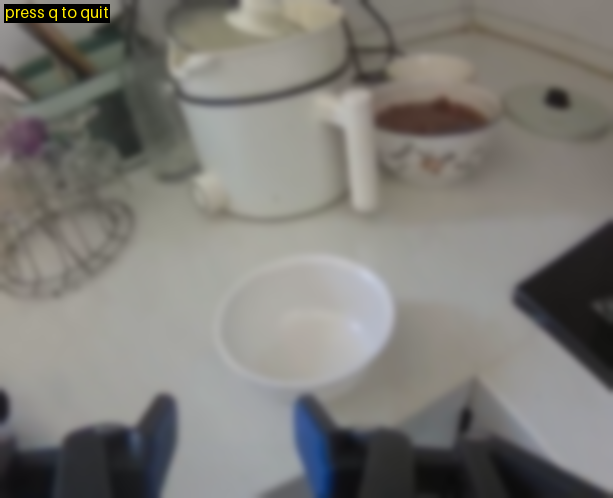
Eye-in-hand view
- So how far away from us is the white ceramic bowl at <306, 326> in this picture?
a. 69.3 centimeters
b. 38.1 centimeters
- b. 38.1 centimeters
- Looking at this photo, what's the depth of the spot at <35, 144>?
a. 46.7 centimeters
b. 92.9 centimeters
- a. 46.7 centimeters
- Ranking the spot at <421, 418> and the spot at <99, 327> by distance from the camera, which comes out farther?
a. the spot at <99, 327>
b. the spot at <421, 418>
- a. the spot at <99, 327>
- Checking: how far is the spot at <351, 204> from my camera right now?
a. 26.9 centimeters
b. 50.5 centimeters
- b. 50.5 centimeters
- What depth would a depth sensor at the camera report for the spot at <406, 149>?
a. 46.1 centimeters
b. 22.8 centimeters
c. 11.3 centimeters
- a. 46.1 centimeters
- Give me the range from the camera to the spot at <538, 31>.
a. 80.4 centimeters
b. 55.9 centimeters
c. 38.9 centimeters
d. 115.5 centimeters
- a. 80.4 centimeters
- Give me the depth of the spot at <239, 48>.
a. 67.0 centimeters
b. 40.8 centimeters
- b. 40.8 centimeters
